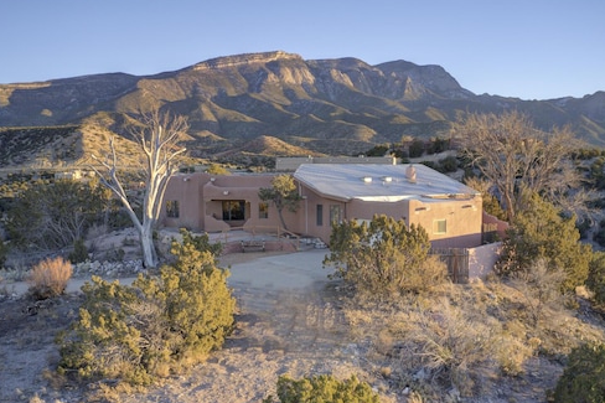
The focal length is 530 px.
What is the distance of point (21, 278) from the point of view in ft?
58.1

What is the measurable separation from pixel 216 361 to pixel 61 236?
759 inches

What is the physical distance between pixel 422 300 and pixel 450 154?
3232 centimetres

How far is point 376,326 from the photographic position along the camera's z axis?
1231 centimetres

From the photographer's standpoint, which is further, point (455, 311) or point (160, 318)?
point (455, 311)

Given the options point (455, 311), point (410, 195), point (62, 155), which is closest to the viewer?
point (455, 311)

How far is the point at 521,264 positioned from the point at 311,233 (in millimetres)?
9333

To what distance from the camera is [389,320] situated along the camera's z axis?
41.3 ft

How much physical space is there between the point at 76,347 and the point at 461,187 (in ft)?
58.2

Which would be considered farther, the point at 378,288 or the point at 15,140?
the point at 15,140

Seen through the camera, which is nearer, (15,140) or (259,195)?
(259,195)

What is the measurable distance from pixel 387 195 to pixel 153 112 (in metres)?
10.1

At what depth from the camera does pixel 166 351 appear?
9991 millimetres

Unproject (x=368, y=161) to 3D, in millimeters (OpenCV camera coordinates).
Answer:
(4072, -2429, 32508)

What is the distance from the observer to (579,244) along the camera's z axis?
1810 centimetres

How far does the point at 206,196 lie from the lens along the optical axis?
2607 cm

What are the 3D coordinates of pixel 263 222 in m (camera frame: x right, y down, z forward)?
(-1.85, 1.00, 25.19)

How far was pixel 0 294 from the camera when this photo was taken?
15225 millimetres

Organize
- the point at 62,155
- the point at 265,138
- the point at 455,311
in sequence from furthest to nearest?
the point at 265,138, the point at 62,155, the point at 455,311

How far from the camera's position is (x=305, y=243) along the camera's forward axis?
22.6 metres

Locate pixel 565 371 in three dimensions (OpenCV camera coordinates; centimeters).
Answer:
(543, 350, 1085)

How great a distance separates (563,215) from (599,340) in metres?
19.8

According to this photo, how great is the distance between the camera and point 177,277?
35.4ft
